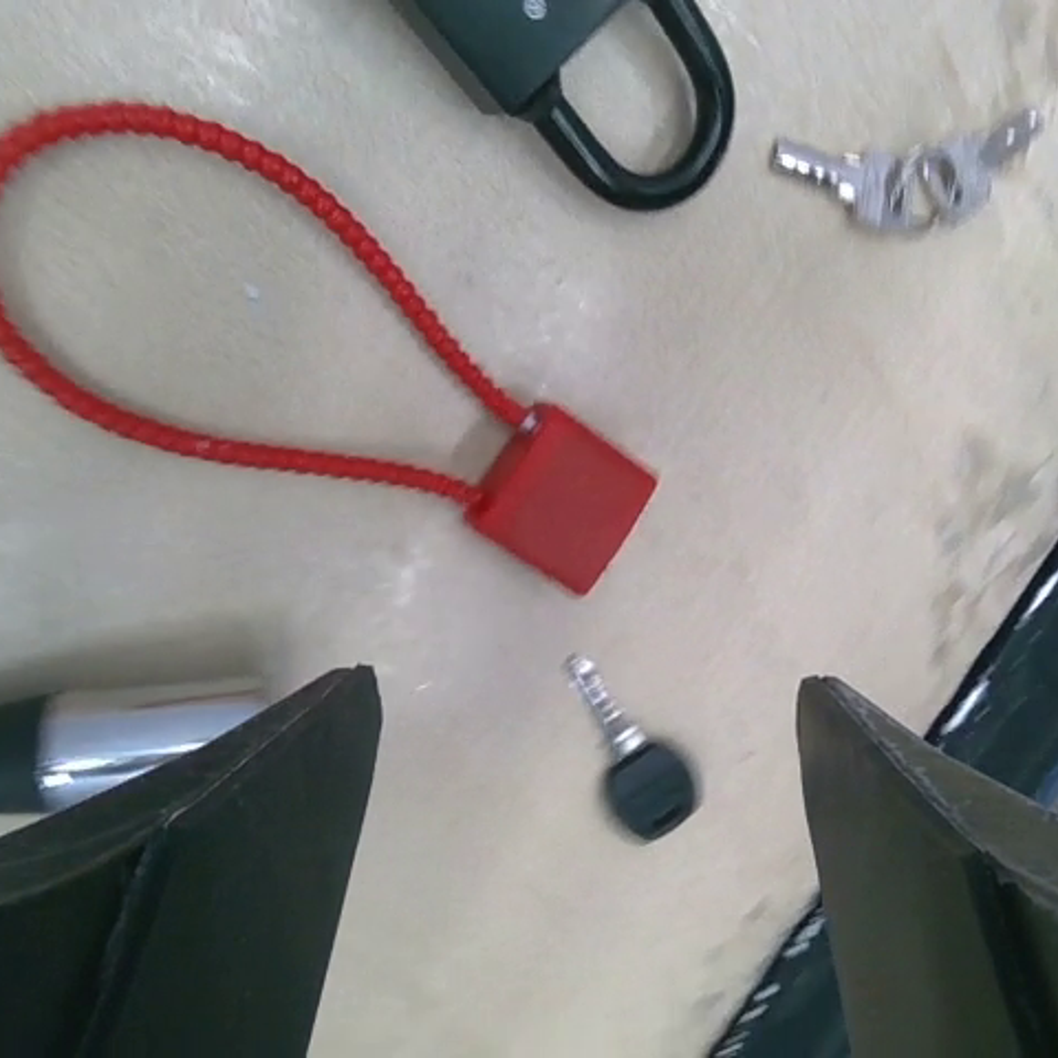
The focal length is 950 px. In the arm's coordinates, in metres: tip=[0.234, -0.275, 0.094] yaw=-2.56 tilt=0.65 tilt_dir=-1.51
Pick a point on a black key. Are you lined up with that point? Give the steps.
Black key: pixel (640, 772)
Spot straight below the gripper: (473, 547)
Gap right in the picture ~ 0.042 m
Gap up in the picture ~ -0.069 m
Picture right, in the arm's axes = (cos(yaw), sin(yaw)) = (cos(-2.56), sin(-2.56)) = (-0.836, -0.549)
Picture up, in the arm's axes = (-sin(yaw), cos(yaw)) = (0.549, -0.836)
Move = gap right * picture right + gap up * picture up = 0.042 * (-0.836, -0.549) + (-0.069) * (0.549, -0.836) = (-0.073, 0.035) m
New position = tip + move = (0.234, -0.275) + (-0.073, 0.035) = (0.161, -0.240) m
Distance to move = sqrt((-0.073)**2 + 0.035**2) = 0.081 m
Lined up (within 0.02 m)? 0.081 >= 0.02, so no
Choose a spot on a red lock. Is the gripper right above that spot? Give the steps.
Red lock: pixel (563, 497)
Spot straight below the gripper: (473, 547)
Gap right in the picture ~ 0.016 m
Gap up in the picture ~ 0.015 m
Picture right, in the arm's axes = (cos(yaw), sin(yaw)) = (cos(-2.56), sin(-2.56)) = (-0.836, -0.549)
Picture up, in the arm's axes = (-sin(yaw), cos(yaw)) = (0.549, -0.836)
Move = gap right * picture right + gap up * picture up = 0.016 * (-0.836, -0.549) + 0.015 * (0.549, -0.836) = (-0.005, -0.021) m
New position = tip + move = (0.234, -0.275) + (-0.005, -0.021) = (0.229, -0.296) m
Distance to move = sqrt((-0.005)**2 + (-0.021)**2) = 0.022 m
Lined up (within 0.02 m)? 0.022 >= 0.02, so no
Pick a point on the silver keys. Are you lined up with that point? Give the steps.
Silver keys: pixel (902, 179)
Spot straight below the gripper: (473, 547)
Gap right in the picture ~ 0.109 m
Gap up in the picture ~ 0.085 m
Picture right, in the arm's axes = (cos(yaw), sin(yaw)) = (cos(-2.56), sin(-2.56)) = (-0.836, -0.549)
Picture up, in the arm's axes = (-sin(yaw), cos(yaw)) = (0.549, -0.836)
Move = gap right * picture right + gap up * picture up = 0.109 * (-0.836, -0.549) + 0.085 * (0.549, -0.836) = (-0.044, -0.131) m
New position = tip + move = (0.234, -0.275) + (-0.044, -0.131) = (0.190, -0.406) m
Distance to move = sqrt((-0.044)**2 + (-0.131)**2) = 0.138 m
Lined up (within 0.02 m)? 0.138 >= 0.02, so no
